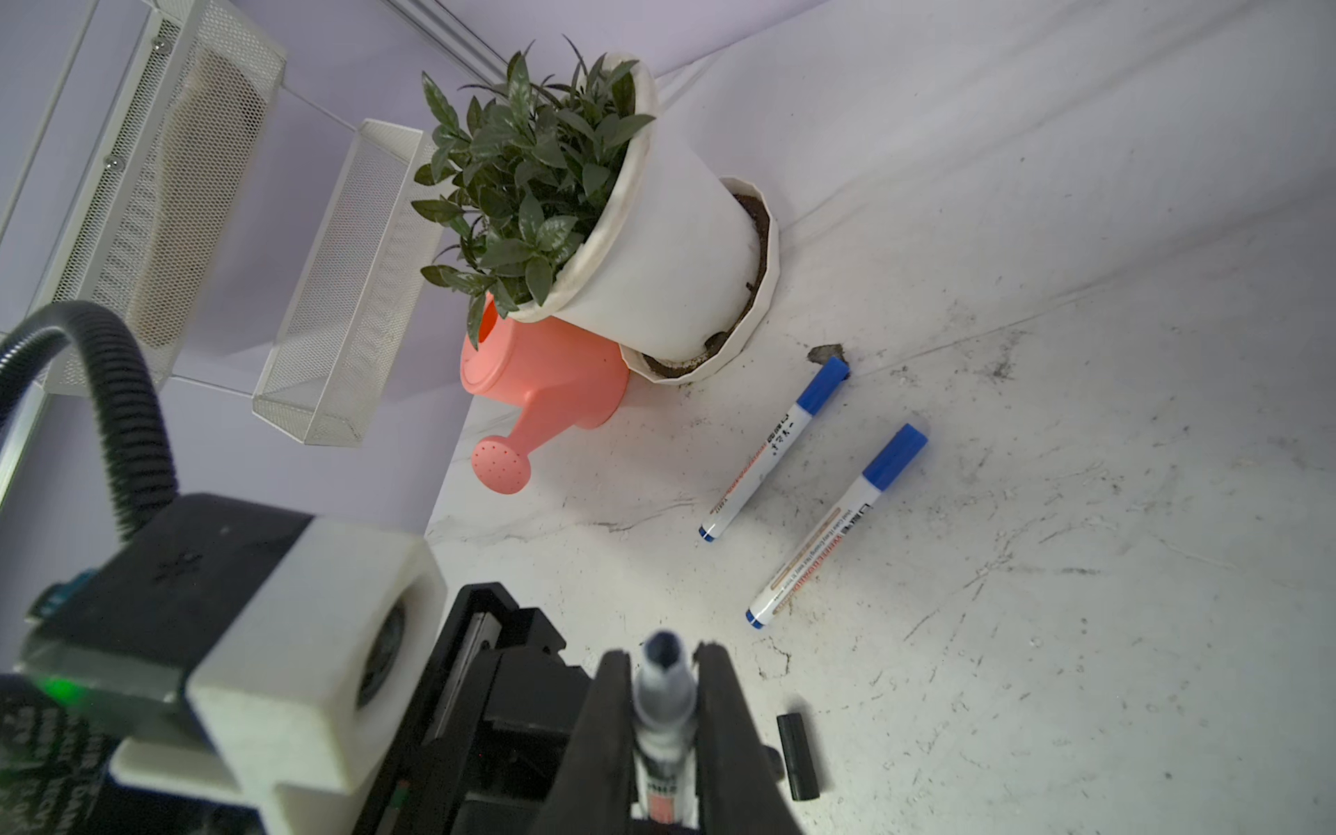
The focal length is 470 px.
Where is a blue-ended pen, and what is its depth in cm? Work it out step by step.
Pixel: (832, 375)
Opposite edges: (703, 537), (843, 361)
Size in pixels = sqrt((843 - 703)**2 + (537 - 361)**2) = 225 px
True size ~ 13.5 cm
Depth = focal length * true size / size in pixels = 470 * 13.5 / 225 = 28.2 cm
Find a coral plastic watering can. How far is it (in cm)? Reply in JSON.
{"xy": [545, 367], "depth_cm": 37.2}
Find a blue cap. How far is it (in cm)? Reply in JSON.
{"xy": [893, 459], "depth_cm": 24.0}
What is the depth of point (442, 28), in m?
0.58
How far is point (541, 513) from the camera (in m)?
0.47
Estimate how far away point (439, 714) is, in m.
0.14
